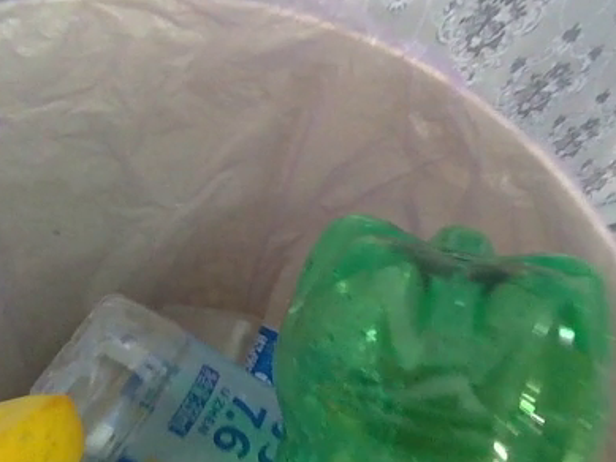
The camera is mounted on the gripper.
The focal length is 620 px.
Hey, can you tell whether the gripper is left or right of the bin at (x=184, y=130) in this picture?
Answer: Right
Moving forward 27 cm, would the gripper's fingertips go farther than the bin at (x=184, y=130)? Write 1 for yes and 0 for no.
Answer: 1
